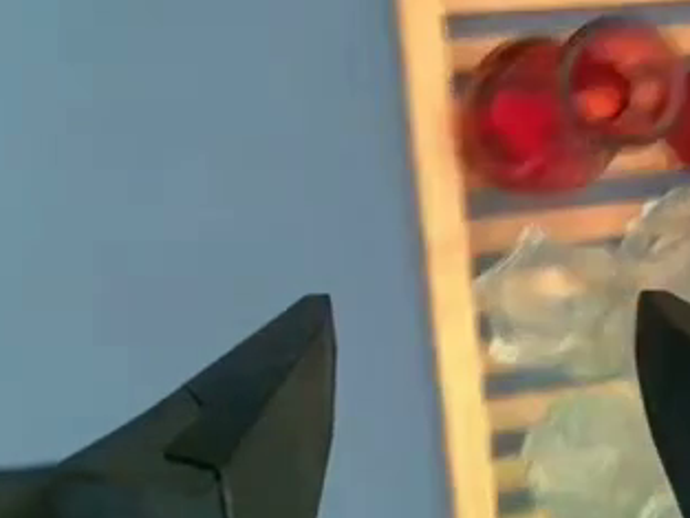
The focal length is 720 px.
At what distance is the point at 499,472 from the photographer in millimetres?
312

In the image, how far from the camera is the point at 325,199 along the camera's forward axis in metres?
0.316

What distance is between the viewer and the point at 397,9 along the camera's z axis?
1.031 ft

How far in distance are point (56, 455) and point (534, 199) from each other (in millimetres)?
232

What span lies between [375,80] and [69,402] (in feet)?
0.618

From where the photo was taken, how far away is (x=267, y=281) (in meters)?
0.316

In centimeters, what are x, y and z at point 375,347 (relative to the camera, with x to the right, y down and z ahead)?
(1.4, 3.8, 32.0)

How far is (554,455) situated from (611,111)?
16.1cm

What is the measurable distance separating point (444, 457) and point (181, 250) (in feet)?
0.481

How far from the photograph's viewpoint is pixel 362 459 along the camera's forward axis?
0.321 meters

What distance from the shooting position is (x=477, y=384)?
305 millimetres

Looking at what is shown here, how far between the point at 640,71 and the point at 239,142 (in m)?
0.168

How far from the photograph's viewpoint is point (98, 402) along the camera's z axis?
31.3 cm

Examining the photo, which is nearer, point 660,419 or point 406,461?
point 660,419

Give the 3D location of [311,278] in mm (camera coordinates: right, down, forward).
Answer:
(-13, 8, 317)

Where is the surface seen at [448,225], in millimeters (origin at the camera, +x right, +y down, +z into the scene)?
(45, -14, 302)

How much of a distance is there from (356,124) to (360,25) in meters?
0.044

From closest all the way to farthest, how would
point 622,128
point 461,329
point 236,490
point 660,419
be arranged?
1. point 236,490
2. point 660,419
3. point 622,128
4. point 461,329

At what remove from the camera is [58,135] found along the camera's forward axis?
1.011 ft

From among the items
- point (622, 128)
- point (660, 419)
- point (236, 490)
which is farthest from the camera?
point (622, 128)

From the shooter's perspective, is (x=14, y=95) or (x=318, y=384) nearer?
(x=318, y=384)

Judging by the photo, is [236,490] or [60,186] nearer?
[236,490]

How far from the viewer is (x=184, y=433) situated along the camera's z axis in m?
0.068
